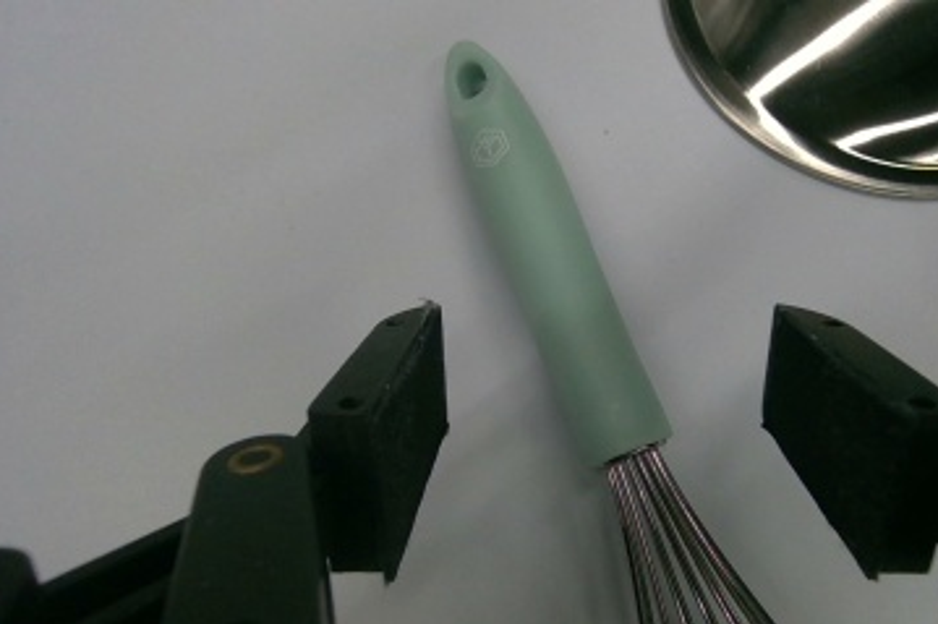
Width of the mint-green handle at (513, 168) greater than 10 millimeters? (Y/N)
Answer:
Y.
